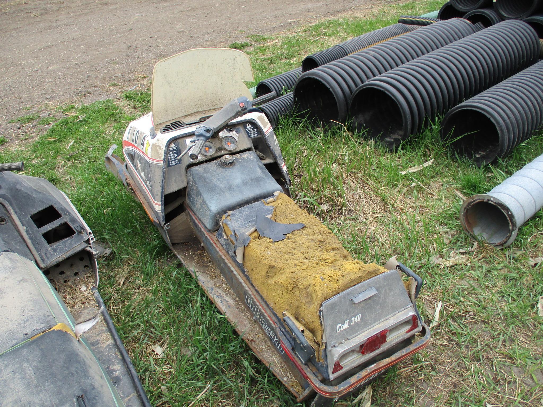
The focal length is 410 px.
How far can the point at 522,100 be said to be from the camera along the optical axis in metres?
3.88

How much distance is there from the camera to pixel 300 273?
82.2 inches

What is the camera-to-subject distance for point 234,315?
2.68m

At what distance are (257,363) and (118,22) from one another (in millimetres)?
10794

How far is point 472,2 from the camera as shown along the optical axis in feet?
20.3

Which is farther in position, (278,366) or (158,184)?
(158,184)

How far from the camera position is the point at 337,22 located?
9305 millimetres

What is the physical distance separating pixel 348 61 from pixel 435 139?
1375 millimetres

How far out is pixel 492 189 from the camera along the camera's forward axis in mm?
3271

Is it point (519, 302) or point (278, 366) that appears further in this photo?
point (519, 302)

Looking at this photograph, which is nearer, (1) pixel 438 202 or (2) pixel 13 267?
(2) pixel 13 267

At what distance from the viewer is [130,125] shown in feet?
11.4

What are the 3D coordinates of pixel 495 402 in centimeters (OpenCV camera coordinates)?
(127, 113, 231)

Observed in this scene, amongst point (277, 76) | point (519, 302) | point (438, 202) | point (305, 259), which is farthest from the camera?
point (277, 76)

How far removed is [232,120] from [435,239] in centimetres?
186

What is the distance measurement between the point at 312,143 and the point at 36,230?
2.79 m

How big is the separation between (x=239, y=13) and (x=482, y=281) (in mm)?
10152

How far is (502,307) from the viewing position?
279 cm

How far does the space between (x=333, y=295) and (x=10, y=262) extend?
185cm

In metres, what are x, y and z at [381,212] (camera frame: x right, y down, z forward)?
(0.99, 0.08, 3.63)

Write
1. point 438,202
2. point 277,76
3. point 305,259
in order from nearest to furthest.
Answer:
point 305,259, point 438,202, point 277,76

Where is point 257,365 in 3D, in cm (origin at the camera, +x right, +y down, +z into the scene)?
(-9, 101, 254)

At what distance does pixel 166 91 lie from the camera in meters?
3.03
